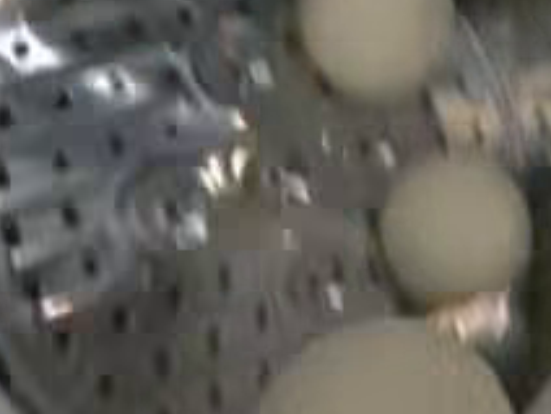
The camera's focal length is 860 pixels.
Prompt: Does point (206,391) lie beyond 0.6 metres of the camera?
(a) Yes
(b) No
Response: (b)

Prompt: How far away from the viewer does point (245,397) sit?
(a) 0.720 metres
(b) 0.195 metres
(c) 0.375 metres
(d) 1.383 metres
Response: (c)

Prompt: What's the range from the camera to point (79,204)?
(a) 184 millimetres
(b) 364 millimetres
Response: (b)

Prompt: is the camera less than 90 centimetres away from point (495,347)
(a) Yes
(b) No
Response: (a)

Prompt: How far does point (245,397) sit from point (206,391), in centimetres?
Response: 1.8 centimetres

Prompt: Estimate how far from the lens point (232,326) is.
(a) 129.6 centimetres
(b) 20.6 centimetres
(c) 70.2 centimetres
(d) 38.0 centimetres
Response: (d)

